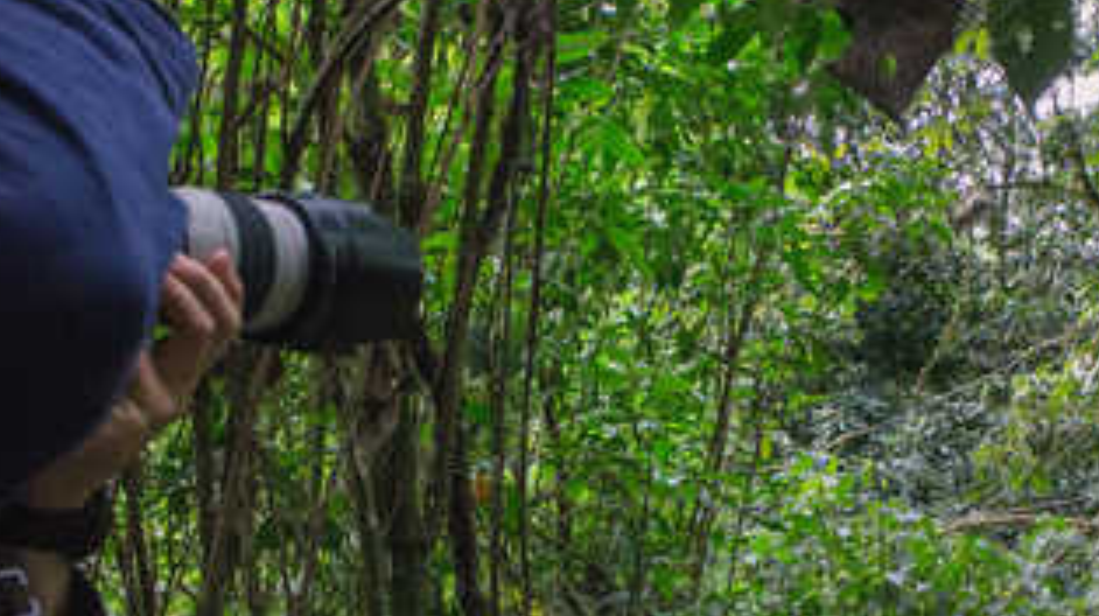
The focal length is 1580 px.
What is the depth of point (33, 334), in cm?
78.6
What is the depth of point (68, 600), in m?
1.187
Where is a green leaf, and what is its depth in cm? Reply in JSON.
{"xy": [1030, 22], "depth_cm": 100.4}
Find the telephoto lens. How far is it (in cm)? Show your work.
Pixel: (309, 267)
Endpoints: (176, 194), (418, 309)
Size in pixels = √((418 − 176)² + (309 − 194)²) = 268 px
True size ≈ 20.4 cm
Distance = focal length × true size / size in pixels = 1580 × 20.4 / 268 = 120.3 cm
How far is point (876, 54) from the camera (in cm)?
95.7
